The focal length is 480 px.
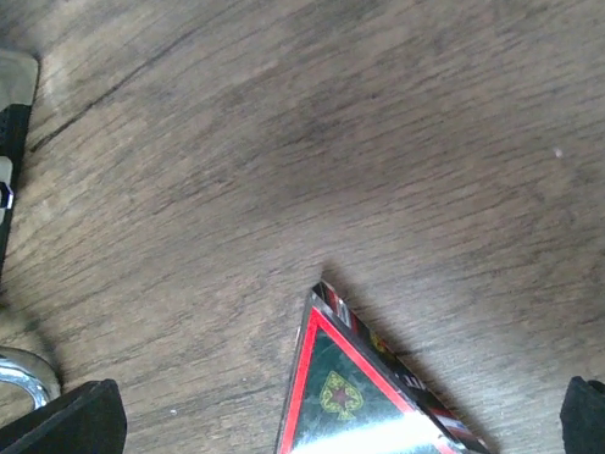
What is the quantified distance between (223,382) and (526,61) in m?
0.125

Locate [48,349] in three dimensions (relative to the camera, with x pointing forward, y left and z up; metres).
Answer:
(0.180, 0.094, -0.045)

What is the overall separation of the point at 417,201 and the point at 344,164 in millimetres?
22

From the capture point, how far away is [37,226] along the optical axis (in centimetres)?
17.2

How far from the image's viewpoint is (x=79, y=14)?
152 millimetres

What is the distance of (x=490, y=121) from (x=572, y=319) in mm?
51

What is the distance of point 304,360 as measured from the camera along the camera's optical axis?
0.127 metres

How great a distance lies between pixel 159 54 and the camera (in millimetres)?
143

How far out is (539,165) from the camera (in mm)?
107

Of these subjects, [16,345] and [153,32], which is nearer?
[153,32]

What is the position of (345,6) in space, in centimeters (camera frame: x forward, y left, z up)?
(12.0, -1.1, 5.5)

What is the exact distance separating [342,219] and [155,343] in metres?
0.079

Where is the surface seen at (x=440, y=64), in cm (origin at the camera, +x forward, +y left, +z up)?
(11.3, -3.3, 3.9)

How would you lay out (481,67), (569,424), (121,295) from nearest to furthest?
(569,424) < (481,67) < (121,295)

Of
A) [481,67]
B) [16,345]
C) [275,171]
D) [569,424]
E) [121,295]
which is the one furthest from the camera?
[16,345]

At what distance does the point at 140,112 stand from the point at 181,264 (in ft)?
0.157

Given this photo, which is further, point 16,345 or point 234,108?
point 16,345

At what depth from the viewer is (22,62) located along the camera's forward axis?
0.155 meters

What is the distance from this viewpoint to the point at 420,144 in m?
0.117

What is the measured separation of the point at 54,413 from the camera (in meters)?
0.079

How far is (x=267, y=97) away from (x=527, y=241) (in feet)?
0.253

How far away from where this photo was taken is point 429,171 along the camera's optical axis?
0.385ft
